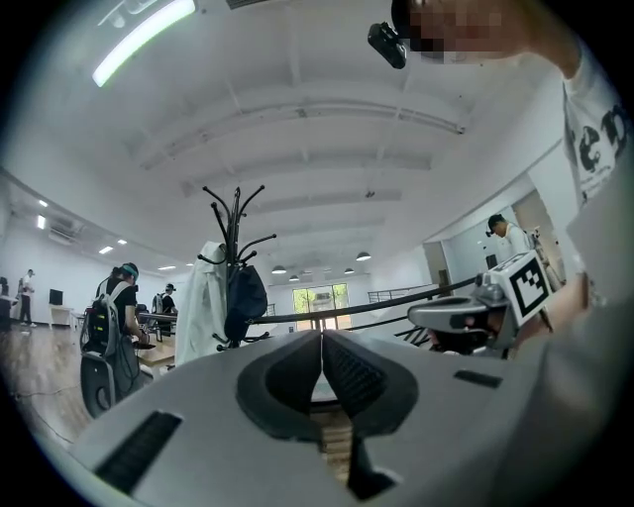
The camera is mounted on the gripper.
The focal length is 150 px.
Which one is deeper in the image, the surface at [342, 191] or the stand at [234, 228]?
the surface at [342, 191]
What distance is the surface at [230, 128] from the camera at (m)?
Around 1.547 m.
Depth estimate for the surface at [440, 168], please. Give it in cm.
Maybe 285.4 cm.
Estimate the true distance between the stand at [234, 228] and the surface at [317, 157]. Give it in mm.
Roughly 2666 mm in a straight line.
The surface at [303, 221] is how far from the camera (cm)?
492.9 cm or so.
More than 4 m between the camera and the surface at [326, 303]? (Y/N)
Y
